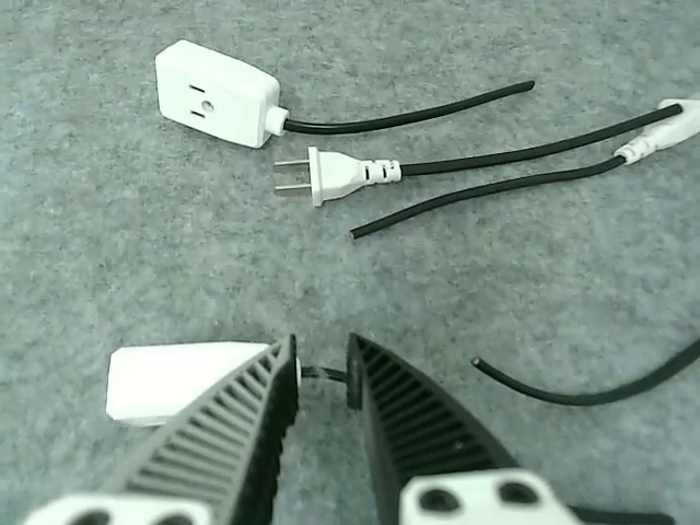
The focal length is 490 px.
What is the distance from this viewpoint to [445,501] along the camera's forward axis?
75mm

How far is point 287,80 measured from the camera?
0.804 feet

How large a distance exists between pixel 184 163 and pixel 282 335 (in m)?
0.093

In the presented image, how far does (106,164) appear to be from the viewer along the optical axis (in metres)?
0.218

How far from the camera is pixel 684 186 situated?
223 mm

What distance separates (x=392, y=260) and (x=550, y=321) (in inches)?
2.57

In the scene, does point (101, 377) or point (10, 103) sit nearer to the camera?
point (101, 377)

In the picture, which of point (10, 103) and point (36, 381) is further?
point (10, 103)

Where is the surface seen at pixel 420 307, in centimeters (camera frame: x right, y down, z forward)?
(2.8, 1.7, 19.2)

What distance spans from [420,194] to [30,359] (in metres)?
0.164

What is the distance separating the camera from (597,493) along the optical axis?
0.164m

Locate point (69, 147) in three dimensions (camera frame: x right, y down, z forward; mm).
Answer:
(-125, -52, 221)

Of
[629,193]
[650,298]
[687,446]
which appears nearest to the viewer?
[687,446]

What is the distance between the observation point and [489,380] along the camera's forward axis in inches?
7.10

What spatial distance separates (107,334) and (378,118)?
0.481 feet

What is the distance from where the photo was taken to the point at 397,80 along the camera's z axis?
0.811 ft

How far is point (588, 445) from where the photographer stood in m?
0.171

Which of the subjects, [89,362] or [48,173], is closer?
[89,362]

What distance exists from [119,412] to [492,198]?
0.165 m

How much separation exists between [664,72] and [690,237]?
0.331 feet

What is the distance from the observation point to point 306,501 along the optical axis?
0.524 ft

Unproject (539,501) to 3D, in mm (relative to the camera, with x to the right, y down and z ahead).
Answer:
(28, 35, 74)

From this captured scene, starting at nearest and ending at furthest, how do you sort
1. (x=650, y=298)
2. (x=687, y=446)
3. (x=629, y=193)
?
(x=687, y=446), (x=650, y=298), (x=629, y=193)
